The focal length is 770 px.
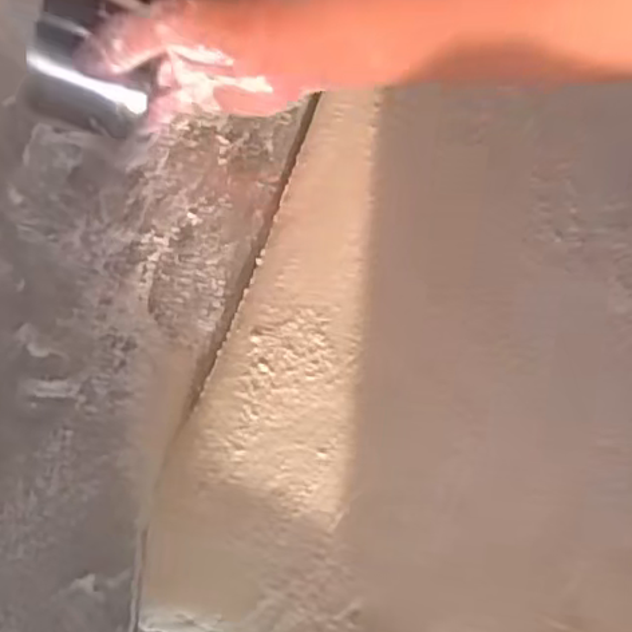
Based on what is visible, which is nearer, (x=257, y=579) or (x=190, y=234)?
(x=257, y=579)

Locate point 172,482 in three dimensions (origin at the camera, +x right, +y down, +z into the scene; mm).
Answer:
(-88, 102, 455)

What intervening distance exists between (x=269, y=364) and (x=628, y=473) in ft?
0.766

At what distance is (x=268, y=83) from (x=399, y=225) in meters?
0.129

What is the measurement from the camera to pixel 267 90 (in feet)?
1.577

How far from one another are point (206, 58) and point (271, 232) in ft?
0.390

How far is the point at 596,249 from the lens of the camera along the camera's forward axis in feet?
1.799

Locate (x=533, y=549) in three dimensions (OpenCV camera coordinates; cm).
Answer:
(13.1, 14.3, 46.5)

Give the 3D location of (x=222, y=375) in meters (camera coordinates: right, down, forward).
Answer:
(-0.060, 0.039, 0.487)

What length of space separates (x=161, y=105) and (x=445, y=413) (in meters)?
0.277

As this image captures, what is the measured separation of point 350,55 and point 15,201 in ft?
0.835

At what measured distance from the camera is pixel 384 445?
0.479 metres

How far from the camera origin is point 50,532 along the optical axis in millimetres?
455

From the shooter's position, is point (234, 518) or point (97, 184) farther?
point (97, 184)

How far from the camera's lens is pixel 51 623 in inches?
17.16

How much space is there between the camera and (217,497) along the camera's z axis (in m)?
0.454

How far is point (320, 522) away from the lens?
18.00 inches

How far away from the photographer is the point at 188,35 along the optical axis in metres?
0.442

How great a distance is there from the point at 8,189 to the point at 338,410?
0.282 meters

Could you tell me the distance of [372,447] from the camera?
477mm
